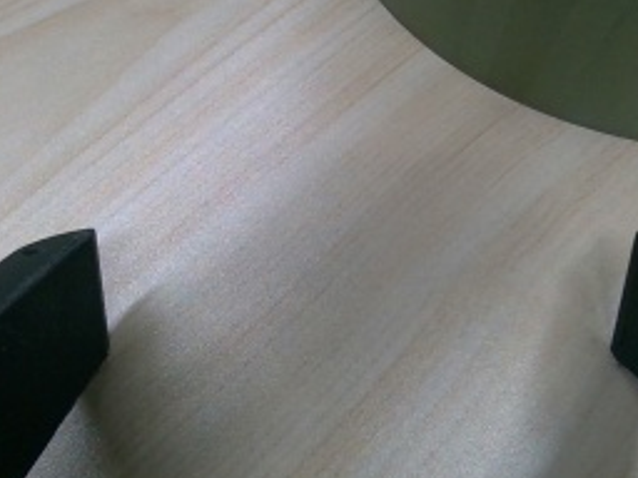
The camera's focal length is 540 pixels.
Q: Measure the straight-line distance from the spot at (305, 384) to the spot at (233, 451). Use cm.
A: 1.6 cm
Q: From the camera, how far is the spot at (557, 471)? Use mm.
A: 90 mm
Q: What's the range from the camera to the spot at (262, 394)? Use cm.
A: 9.4 cm
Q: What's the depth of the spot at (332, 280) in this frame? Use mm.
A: 103 mm
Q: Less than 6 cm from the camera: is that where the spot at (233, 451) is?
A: No
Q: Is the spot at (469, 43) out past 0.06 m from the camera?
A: Yes
